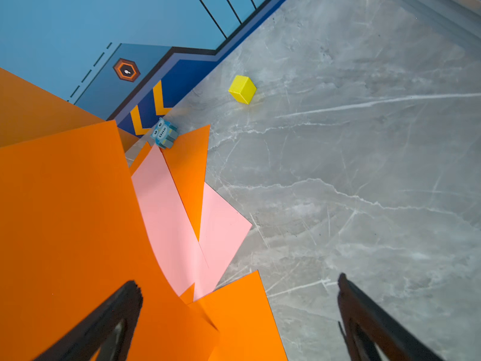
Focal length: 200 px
### If the wrist camera were remounted upside down, on which side of the small blue owl block seen at (164, 133) would the gripper show up in its photos, right or left?
Left

### Should someone push the small blue owl block seen at (164, 133) leftward, as the camera sees it, to bring it within the gripper's reach?
No

